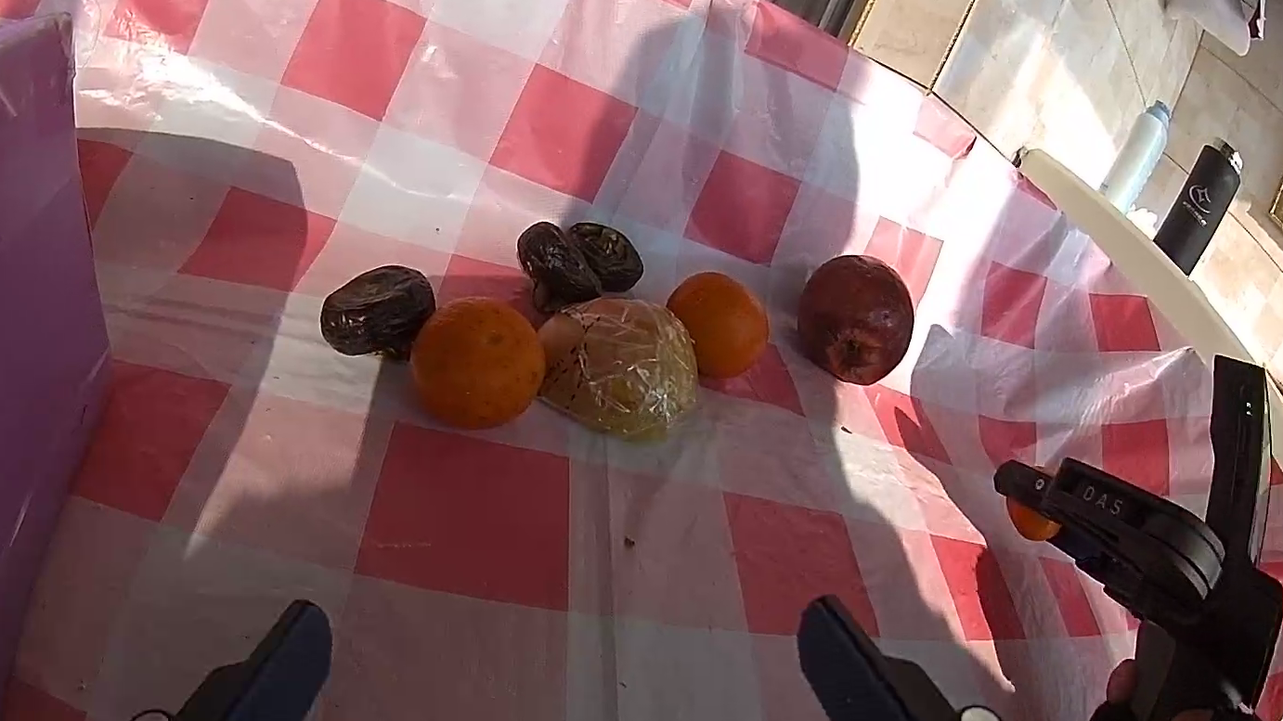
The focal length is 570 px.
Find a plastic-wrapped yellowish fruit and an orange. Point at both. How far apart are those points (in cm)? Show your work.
Plastic-wrapped yellowish fruit: pixel (623, 365), depth ≈ 18.4 cm
Orange: pixel (473, 360), depth ≈ 16.1 cm
Offset across the image ≈ 4.5 cm
Depth offset = 18.4 − 16.1 = 2.3 cm
Straight-line distance = √(offset across the image² + depth offset²) = √(4.5² + 2.3²) = 5.1 cm
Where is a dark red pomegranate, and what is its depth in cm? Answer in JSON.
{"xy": [855, 314], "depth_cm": 24.7}
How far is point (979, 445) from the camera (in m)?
0.299
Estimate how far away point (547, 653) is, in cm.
13.6
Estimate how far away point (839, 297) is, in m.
0.252
